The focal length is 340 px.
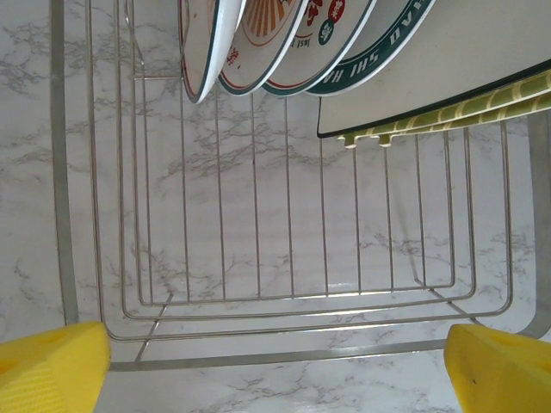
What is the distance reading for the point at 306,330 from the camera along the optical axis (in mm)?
319

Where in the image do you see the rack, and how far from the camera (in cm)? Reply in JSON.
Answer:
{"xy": [58, 172], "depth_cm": 30.3}

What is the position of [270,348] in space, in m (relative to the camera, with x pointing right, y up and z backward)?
(-0.004, -0.131, -0.317)

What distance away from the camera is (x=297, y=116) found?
12.75 inches

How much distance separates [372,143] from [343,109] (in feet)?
0.24

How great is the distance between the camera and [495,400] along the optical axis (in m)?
0.07

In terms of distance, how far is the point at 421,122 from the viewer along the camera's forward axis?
0.24m

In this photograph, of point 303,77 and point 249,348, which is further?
point 249,348

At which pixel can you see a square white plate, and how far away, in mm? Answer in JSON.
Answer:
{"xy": [448, 60], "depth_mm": 202}

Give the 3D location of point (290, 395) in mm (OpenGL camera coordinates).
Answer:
(14, -176, -317)

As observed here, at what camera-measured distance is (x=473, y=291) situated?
0.34m

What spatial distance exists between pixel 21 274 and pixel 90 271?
0.06m

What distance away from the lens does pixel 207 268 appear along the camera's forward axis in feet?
1.03

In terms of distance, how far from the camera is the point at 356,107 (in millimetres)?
260

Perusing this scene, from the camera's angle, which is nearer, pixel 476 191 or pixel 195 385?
pixel 195 385

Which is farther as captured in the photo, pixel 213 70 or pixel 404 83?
pixel 404 83

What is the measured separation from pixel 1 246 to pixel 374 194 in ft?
1.13

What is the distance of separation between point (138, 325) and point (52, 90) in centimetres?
22.5

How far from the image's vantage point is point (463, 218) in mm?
337
